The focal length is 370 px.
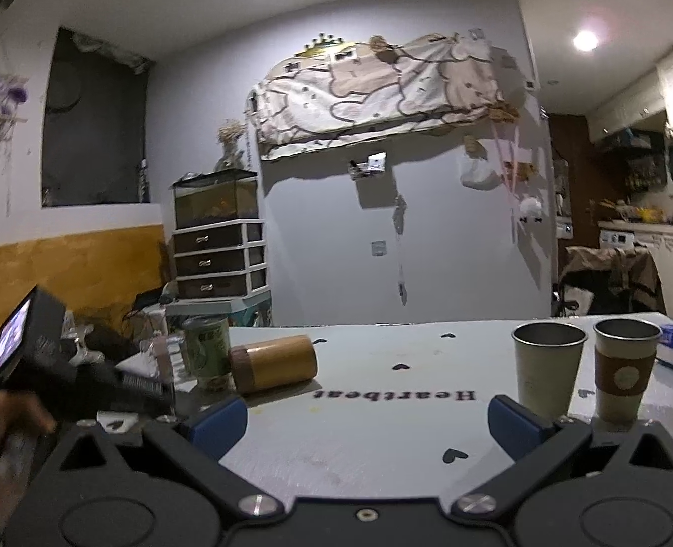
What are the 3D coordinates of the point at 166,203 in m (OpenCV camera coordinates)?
(-0.812, -0.345, 1.631)

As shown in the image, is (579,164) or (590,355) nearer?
(590,355)

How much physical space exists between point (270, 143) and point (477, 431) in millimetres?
1328

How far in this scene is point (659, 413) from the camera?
0.28 m

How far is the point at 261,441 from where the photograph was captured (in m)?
0.38

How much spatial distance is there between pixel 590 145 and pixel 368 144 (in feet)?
9.03

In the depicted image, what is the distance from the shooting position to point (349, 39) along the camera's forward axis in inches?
51.43

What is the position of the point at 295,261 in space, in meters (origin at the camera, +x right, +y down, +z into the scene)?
(-0.165, -0.050, 1.496)

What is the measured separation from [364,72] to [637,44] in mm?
1605

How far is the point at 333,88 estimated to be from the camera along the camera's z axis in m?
1.33

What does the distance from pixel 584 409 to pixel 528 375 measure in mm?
112

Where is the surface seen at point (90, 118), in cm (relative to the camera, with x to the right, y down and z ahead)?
(-108.8, -69.9, 127.5)

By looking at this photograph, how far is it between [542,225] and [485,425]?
42.56 inches

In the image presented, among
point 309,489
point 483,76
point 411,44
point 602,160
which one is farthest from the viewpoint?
point 602,160

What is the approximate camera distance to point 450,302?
1338mm

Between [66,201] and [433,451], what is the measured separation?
4.990 feet

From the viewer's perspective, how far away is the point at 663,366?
379mm

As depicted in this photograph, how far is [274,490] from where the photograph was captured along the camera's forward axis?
29.2 centimetres

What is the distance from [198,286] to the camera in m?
1.38

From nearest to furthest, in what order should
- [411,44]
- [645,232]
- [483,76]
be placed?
1. [483,76]
2. [411,44]
3. [645,232]

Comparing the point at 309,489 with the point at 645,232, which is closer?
the point at 309,489

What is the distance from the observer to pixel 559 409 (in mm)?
310
